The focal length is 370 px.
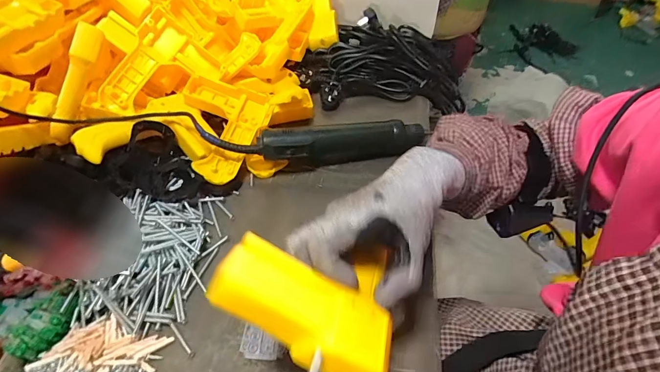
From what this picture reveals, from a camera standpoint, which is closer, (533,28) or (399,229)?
(399,229)

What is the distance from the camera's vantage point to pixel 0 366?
0.993 feet

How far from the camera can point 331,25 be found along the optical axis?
59.4 centimetres

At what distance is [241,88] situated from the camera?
0.510 metres

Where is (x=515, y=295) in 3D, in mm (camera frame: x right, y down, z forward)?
(585, 344, 1155)

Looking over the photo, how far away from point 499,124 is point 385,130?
139 millimetres

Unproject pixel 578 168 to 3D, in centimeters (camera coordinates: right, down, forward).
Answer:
(23.7, -1.7, 34.9)

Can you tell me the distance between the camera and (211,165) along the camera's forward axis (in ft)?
1.472

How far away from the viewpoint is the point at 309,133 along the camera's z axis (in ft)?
1.501

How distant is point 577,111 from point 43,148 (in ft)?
1.878

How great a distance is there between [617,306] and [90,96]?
1.939ft

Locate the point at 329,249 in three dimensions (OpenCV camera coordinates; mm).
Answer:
(0, 42, 239)

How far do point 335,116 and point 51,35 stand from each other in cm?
36.9

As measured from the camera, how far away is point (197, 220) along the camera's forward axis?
1.371ft

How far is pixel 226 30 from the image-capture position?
0.576 meters

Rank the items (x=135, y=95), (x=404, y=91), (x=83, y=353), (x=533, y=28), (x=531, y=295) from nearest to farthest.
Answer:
(x=83, y=353) → (x=135, y=95) → (x=404, y=91) → (x=531, y=295) → (x=533, y=28)

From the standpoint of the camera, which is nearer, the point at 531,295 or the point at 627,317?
the point at 627,317

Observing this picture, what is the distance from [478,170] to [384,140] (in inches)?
6.23

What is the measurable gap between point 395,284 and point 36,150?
0.418 metres

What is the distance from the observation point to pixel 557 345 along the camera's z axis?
0.296m

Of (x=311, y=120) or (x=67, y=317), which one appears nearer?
(x=67, y=317)

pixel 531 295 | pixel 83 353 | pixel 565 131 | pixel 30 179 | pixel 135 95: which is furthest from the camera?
pixel 531 295

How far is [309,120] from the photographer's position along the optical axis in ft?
1.763
